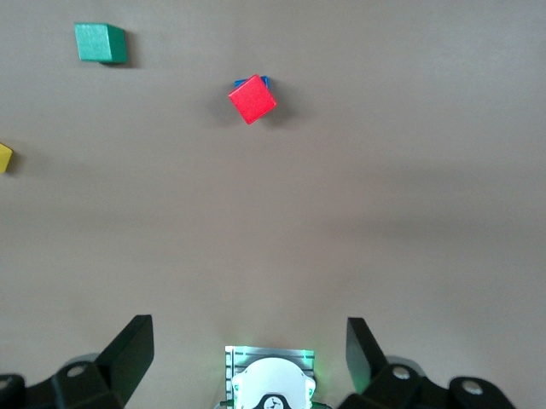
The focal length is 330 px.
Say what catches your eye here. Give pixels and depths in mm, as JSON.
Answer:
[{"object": "blue cube", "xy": [240, 83], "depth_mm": 487}, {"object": "red block", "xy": [253, 100], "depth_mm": 449}]

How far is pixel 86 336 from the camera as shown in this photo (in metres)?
0.72

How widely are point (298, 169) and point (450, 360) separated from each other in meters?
0.55

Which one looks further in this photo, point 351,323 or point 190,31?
point 190,31

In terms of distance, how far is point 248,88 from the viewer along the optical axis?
1.456ft

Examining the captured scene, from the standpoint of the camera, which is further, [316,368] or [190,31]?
[316,368]

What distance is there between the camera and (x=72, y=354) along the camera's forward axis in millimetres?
742

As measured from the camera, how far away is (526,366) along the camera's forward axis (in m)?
0.72

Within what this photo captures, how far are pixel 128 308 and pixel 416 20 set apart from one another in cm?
74.9

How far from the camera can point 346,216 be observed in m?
0.61

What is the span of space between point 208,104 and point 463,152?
442 millimetres

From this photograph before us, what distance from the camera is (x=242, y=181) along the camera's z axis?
23.27 inches

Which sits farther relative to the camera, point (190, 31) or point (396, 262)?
point (396, 262)

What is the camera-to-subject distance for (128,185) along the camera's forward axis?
60.0 centimetres

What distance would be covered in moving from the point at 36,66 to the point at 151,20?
209 millimetres

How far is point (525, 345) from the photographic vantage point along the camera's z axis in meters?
0.70

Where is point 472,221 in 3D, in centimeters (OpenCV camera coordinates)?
(36.4, 2.8, 60.6)

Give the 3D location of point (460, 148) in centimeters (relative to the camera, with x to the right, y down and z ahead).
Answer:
(31.7, -9.8, 56.1)
